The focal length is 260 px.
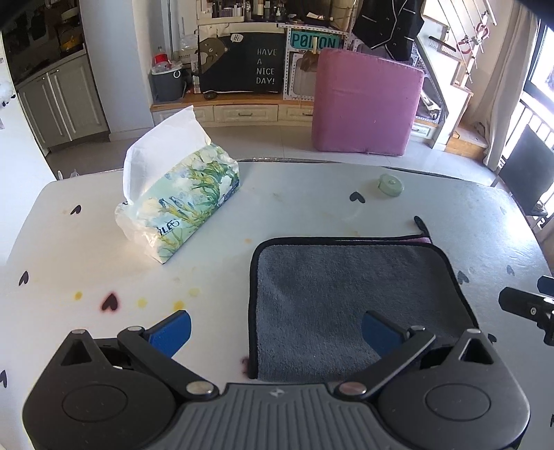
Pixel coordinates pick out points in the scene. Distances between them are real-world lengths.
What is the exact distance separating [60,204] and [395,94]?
6.066 feet

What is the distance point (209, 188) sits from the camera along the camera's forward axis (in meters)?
0.322

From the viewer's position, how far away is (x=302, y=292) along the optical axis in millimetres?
300

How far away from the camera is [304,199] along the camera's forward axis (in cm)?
40.0

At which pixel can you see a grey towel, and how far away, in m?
[346, 298], 0.300 m

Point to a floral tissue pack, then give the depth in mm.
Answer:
(184, 211), 300 mm

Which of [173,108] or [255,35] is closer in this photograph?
[255,35]

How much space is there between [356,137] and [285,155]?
1.700 ft

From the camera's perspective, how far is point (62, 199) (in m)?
0.382

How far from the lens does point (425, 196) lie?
1.413 feet

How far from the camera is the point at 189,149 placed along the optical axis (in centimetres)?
31.8

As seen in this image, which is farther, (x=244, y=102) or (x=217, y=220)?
(x=244, y=102)

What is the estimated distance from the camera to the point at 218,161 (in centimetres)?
33.4

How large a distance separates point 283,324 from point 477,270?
0.350 meters

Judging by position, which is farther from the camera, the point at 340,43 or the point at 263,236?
the point at 340,43

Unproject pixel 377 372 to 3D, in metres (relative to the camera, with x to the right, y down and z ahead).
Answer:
(0.030, 0.036, 0.066)

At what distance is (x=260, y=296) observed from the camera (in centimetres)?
28.6

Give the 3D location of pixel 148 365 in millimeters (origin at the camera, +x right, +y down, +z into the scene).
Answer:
(-40, 36, 69)

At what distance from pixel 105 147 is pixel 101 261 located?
2022 mm
